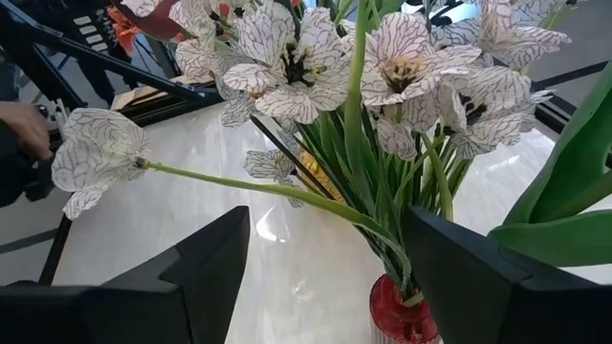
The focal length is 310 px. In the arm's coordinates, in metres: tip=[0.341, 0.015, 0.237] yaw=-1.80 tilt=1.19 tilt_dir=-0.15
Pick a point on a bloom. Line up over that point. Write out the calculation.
Bloom: at (296, 79)
Going straight down, the gripper lands at: (334, 222)
Offset right in the image ≈ -0.003 m
Offset up in the image ≈ 0.012 m
Image right, in the arm's axes = (cos(yaw), sin(yaw)) = (cos(-1.80), sin(-1.80)) = (-0.227, -0.974)
Image up, in the arm's axes = (-sin(yaw), cos(yaw)) = (0.974, -0.227)
Move = offset right · image right + offset up · image up = -0.003 · (-0.227, -0.974) + 0.012 · (0.974, -0.227) = (0.012, 0.000) m
Goal = tip + move = (0.341, 0.015) + (0.012, 0.000) = (0.353, 0.015) m
Distance to move = √(0.012² + 0.000²) = 0.012 m
Lined up before moving (within 0.02 m)? 0.012 < 0.02, so yes
